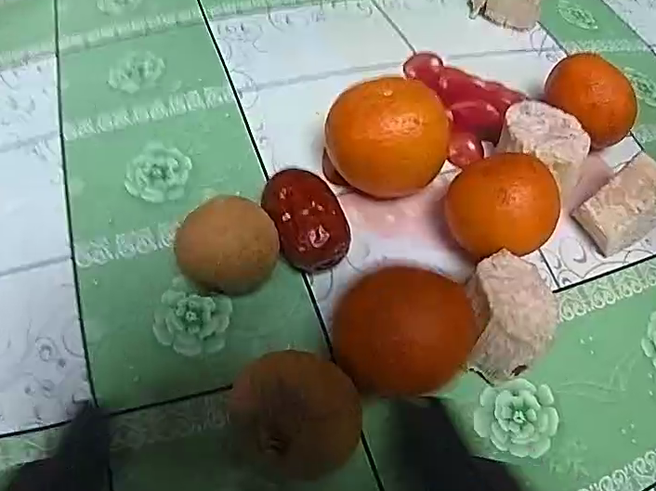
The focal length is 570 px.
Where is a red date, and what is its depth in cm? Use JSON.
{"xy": [311, 222], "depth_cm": 13.7}
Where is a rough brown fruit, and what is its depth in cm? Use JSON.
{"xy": [295, 410], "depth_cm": 10.4}
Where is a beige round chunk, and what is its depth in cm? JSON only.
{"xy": [518, 314], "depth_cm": 11.8}
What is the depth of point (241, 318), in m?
0.141
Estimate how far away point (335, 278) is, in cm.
14.6
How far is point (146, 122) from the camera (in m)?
0.177
